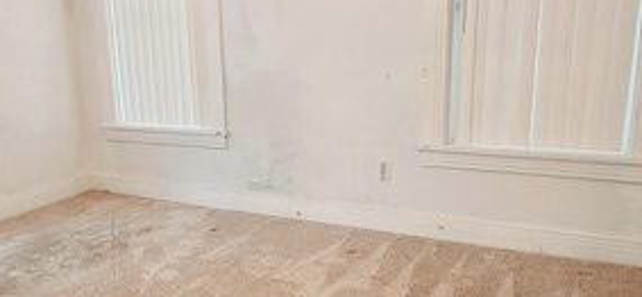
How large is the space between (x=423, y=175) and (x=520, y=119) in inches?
22.7

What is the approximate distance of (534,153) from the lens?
9.92 ft

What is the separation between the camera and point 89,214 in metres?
3.76

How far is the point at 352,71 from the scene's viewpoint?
333 cm

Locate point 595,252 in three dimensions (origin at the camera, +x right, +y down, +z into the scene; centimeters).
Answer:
(133, 52, 299)

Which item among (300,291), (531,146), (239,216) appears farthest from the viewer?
(239,216)

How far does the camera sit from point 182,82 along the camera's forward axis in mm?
3845

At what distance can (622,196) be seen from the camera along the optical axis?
9.57ft

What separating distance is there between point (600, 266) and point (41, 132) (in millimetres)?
3570

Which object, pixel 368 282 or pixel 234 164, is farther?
pixel 234 164

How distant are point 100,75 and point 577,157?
10.4ft

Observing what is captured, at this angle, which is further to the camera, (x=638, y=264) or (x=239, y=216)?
(x=239, y=216)

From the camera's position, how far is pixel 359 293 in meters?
2.58

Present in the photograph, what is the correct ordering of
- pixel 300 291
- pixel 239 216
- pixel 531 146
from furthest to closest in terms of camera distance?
pixel 239 216 → pixel 531 146 → pixel 300 291

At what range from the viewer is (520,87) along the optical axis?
3.03 metres

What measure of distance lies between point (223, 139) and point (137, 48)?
943 millimetres

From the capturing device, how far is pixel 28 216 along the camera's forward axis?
372 centimetres

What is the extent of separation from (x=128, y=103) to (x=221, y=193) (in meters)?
1.00

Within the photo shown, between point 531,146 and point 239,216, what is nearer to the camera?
point 531,146

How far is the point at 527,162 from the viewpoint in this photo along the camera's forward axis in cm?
305

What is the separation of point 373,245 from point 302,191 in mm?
648

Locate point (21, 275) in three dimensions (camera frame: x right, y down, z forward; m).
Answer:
(-1.54, 0.65, 2.74)

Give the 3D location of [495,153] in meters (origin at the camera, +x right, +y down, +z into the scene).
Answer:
(0.87, 0.03, 3.09)
